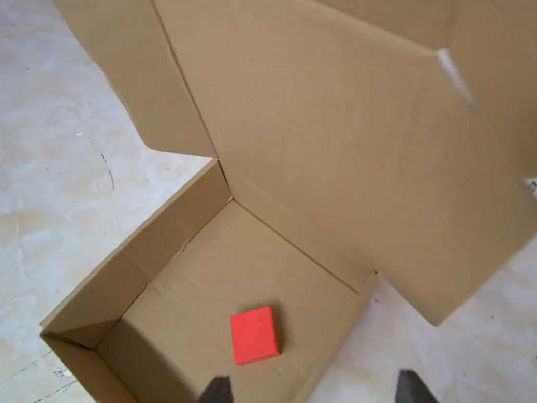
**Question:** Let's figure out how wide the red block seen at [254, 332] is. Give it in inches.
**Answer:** 1.2

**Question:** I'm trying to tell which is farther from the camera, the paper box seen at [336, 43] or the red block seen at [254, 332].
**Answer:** red block

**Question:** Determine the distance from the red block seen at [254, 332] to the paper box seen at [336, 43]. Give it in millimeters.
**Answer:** 192

